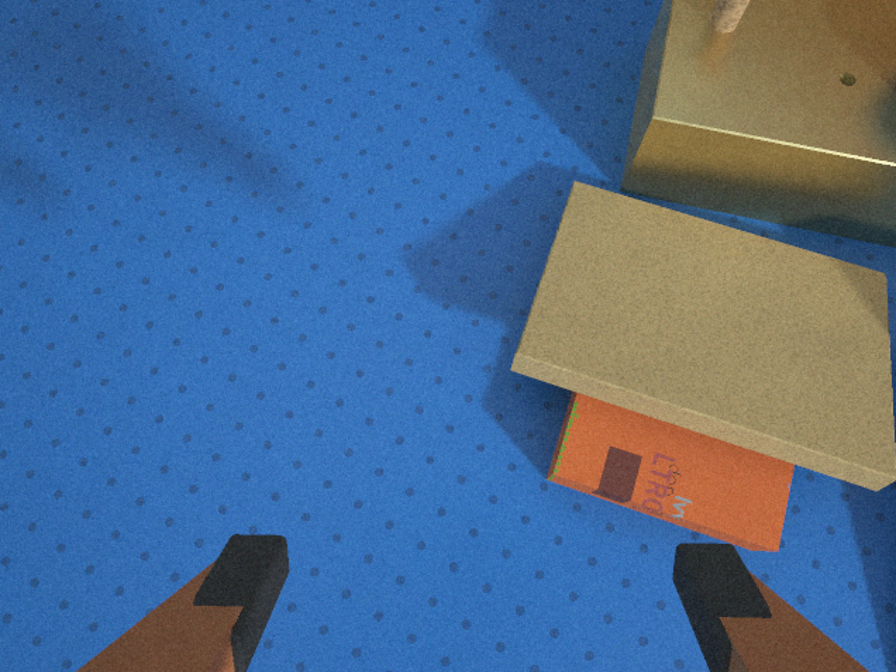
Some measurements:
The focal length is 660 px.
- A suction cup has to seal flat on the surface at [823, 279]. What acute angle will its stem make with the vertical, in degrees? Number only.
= 17
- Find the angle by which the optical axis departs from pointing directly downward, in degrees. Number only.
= 17
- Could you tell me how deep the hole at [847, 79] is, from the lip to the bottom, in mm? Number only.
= 4
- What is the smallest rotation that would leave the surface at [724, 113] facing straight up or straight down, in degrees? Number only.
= 0
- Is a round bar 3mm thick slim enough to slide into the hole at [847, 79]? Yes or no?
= Yes
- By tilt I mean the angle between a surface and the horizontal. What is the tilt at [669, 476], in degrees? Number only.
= 0
